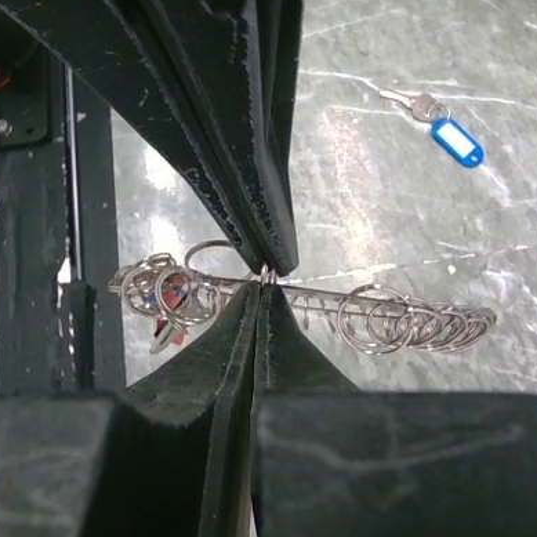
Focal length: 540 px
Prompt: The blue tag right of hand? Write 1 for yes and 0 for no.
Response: 1

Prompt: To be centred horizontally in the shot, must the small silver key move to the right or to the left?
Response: left

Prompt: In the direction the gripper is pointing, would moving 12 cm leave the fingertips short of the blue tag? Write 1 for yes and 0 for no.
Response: 1

